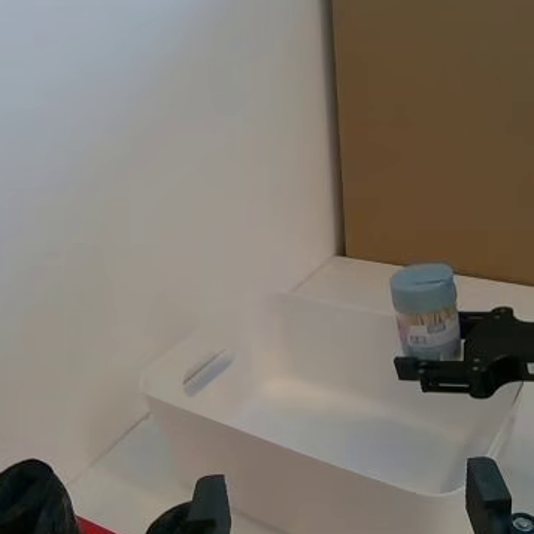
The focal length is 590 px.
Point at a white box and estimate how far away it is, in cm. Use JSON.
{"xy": [282, 397], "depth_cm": 64.5}
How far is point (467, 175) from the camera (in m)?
0.799
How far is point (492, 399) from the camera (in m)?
0.545
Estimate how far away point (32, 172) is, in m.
0.475
